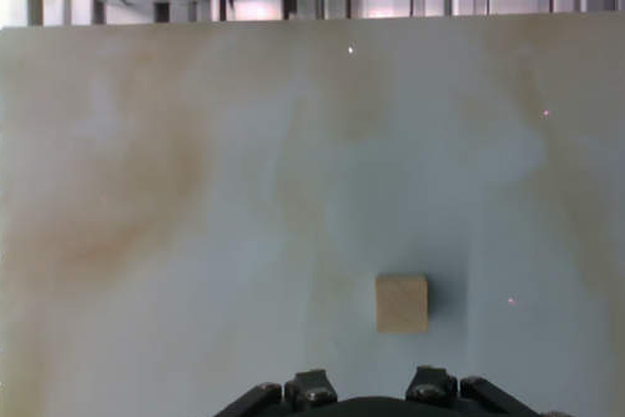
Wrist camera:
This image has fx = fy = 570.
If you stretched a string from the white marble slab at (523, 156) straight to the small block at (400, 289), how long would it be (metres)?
0.115m

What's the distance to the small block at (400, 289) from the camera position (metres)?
0.330m

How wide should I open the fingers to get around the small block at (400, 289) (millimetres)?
29mm

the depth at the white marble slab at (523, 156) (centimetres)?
35.7cm

